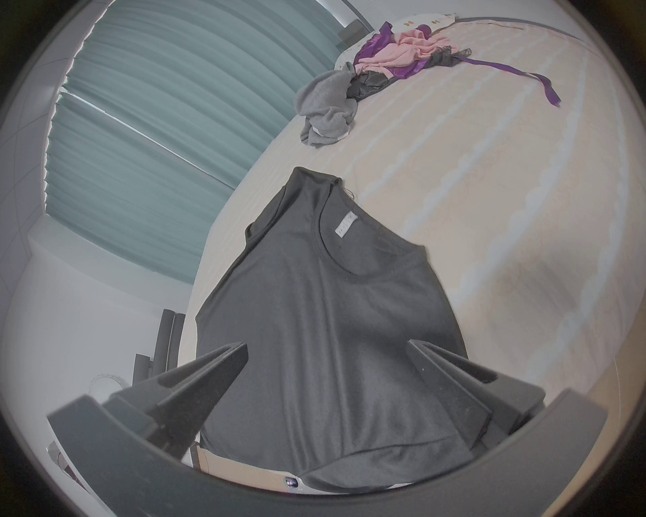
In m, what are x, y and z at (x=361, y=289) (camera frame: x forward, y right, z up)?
(0.160, 0.036, -0.029)

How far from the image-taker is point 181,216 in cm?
151.9

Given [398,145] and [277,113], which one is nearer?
[398,145]

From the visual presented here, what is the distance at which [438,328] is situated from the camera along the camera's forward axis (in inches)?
4.10

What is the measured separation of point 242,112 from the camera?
1063mm

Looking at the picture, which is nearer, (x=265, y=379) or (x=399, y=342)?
(x=399, y=342)

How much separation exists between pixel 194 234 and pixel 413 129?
7.260 feet

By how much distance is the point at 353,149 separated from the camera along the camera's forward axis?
0.275 metres

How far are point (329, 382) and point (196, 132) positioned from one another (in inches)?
71.01

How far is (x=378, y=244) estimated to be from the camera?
16.9 cm

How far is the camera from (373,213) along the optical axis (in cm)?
19.2

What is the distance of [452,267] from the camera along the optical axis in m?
0.117

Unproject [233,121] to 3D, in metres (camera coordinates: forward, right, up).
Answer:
(1.089, -0.724, 1.112)

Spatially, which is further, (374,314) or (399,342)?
(374,314)

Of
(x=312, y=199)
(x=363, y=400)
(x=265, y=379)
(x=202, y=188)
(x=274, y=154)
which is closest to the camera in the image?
(x=363, y=400)

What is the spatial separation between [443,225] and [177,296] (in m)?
2.889

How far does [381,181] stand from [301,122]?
0.738m

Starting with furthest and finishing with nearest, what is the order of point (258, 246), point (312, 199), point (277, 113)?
1. point (277, 113)
2. point (258, 246)
3. point (312, 199)

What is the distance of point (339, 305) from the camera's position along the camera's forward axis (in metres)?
0.169

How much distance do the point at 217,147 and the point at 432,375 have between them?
178.5 centimetres

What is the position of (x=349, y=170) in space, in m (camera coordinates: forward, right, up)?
(0.257, 0.042, 0.140)

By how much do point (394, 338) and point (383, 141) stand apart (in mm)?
267

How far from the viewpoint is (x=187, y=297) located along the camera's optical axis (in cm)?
209.2
